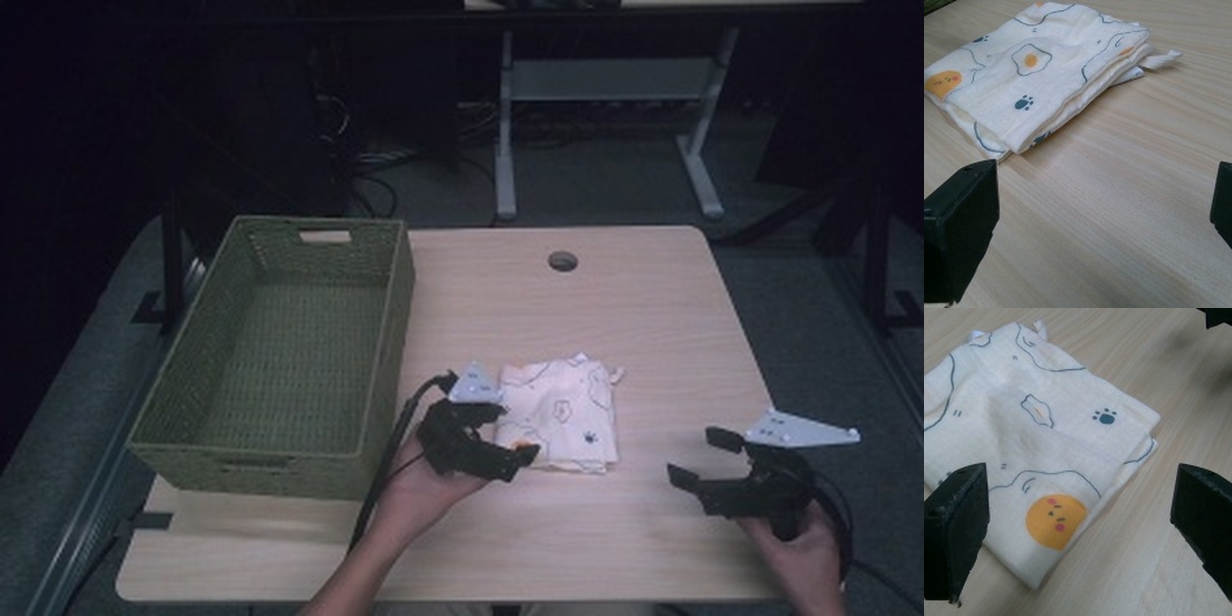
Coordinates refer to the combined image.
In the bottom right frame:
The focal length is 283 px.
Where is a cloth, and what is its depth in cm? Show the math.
Location: (1022, 438)
Edge pixels: (936, 366), (1102, 508)
Span in the image = sqrt((1102 - 936)^2 + (508 - 366)^2) = 218 px
Actual span ≈ 14.4 cm
Depth = focal length * actual span / span in the image = 283 * 14.4 / 218 = 18.7 cm
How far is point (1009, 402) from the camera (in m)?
0.19
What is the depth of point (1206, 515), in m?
0.08
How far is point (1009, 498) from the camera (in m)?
0.17
